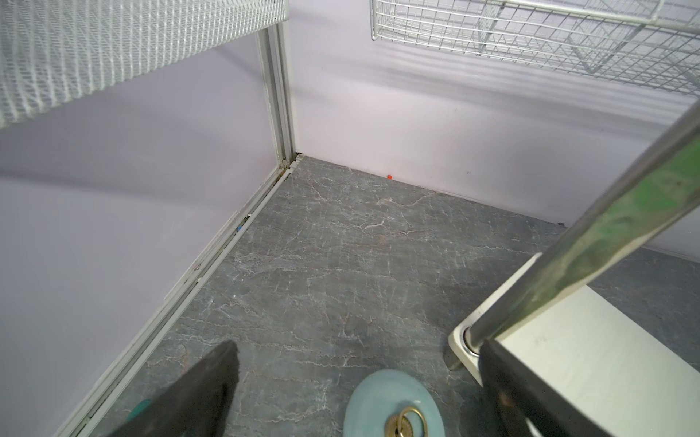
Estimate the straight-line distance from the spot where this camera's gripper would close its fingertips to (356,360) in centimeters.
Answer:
23.1

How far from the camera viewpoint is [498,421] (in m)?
0.083

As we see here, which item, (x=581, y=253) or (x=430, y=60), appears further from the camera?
(x=430, y=60)

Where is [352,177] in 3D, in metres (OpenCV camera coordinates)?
(-0.001, -0.074, 0.515)

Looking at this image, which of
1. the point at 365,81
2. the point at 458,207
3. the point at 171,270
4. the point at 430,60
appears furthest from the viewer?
the point at 458,207

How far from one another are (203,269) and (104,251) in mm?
115

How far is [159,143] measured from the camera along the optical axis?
305 mm

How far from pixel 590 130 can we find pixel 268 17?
48.7cm

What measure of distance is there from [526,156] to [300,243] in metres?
0.424

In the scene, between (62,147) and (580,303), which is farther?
(580,303)

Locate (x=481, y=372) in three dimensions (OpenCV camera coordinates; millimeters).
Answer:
(49, 56, 93)

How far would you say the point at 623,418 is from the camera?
0.224 m

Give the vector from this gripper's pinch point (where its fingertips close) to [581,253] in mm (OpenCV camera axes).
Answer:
(135, -29, 49)

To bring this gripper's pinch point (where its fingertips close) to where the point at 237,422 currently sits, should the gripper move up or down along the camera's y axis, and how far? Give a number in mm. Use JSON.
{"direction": "down", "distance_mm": 149}

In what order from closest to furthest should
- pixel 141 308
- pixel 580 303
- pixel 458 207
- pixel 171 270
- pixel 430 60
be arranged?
1. pixel 580 303
2. pixel 141 308
3. pixel 171 270
4. pixel 430 60
5. pixel 458 207

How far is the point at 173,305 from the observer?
1.113 feet

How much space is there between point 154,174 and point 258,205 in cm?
17.0

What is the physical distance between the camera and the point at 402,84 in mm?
427

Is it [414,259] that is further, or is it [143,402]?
[414,259]

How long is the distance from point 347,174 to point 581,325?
41.5 cm

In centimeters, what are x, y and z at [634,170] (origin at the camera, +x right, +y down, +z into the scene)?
(13.6, -2.0, 11.8)

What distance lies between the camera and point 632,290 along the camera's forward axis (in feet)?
1.277

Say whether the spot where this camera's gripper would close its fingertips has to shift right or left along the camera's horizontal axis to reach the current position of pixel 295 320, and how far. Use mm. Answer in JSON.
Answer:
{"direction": "left", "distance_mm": 76}

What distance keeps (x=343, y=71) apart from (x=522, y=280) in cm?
41.4

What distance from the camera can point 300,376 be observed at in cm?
28.2

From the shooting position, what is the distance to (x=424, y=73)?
0.408 metres

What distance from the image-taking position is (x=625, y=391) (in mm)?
238
